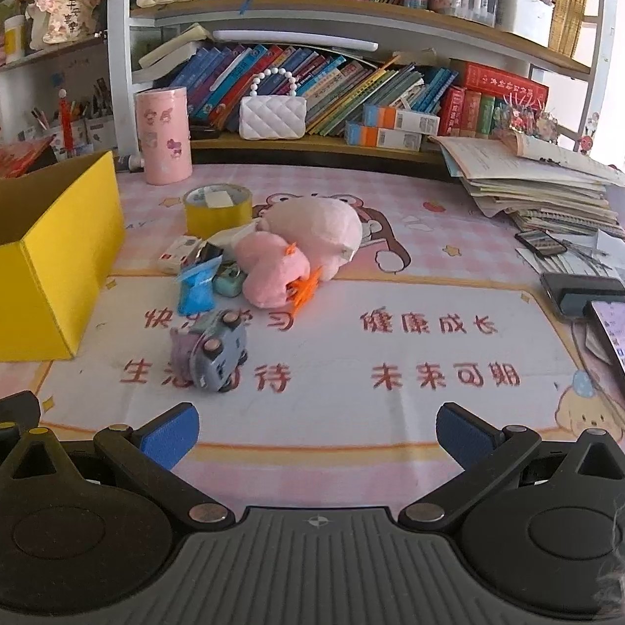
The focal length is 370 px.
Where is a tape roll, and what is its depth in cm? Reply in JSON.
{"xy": [216, 208], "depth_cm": 40.2}
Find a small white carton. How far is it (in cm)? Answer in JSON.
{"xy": [178, 253], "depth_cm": 37.3}
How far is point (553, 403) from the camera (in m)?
0.27
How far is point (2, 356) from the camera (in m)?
0.25
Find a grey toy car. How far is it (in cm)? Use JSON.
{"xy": [211, 353], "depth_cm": 23.8}
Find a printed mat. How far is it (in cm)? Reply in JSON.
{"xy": [378, 346], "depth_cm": 30.9}
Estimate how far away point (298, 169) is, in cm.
63.0
